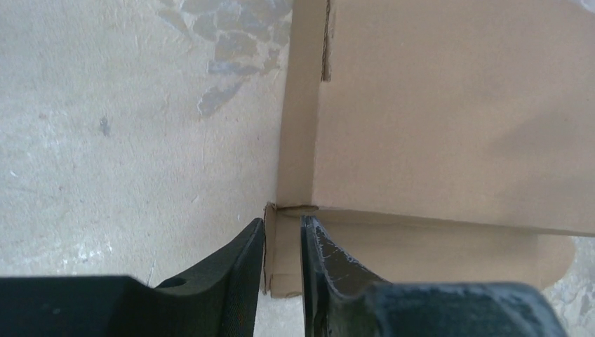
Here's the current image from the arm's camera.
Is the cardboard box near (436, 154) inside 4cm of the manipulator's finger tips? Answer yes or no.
no
